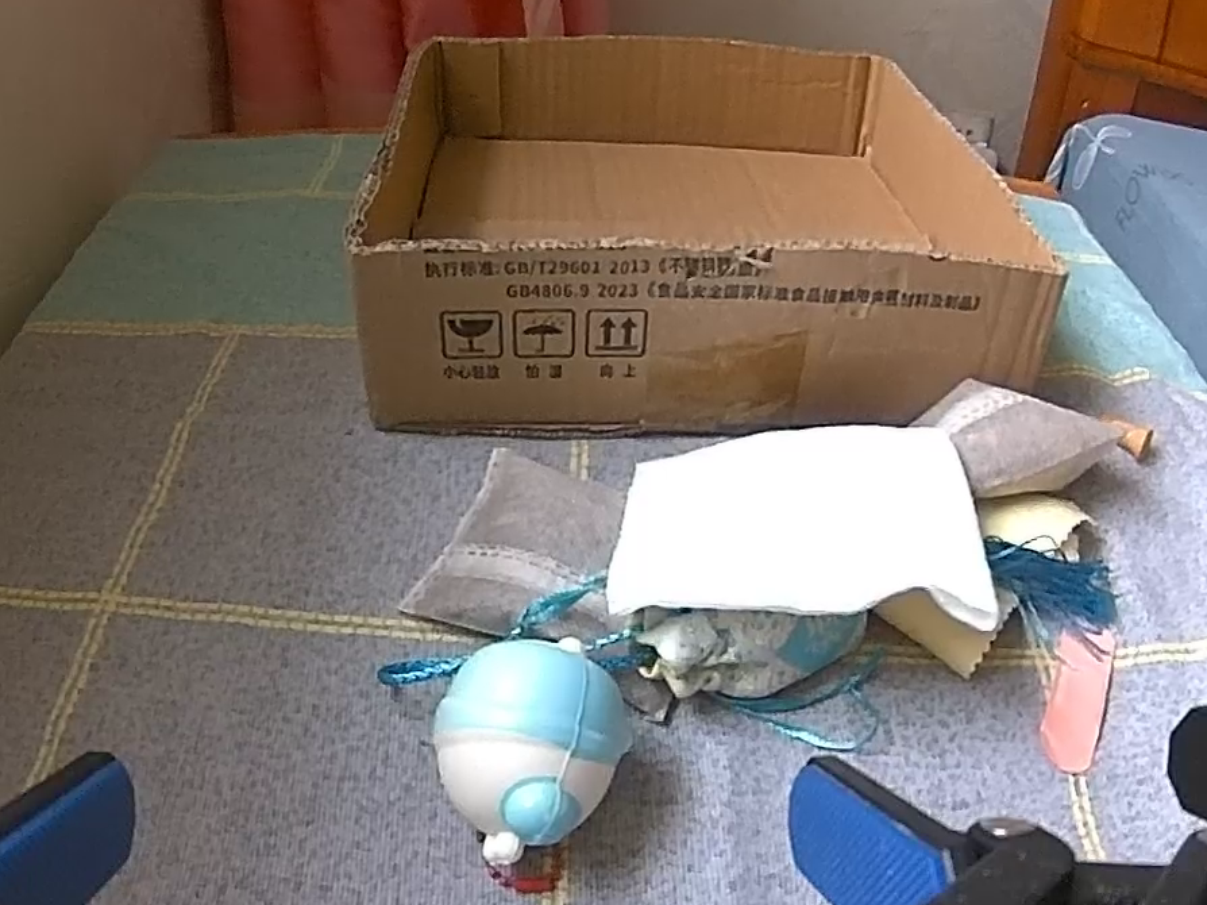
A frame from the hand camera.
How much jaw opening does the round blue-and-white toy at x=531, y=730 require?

Close to 4.8 cm.

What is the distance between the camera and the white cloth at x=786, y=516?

Somewhere near 27.2 cm.

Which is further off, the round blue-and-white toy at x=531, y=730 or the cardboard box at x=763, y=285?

Farther: the cardboard box

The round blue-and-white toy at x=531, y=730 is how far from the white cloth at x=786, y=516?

My estimate is 10.0 cm.

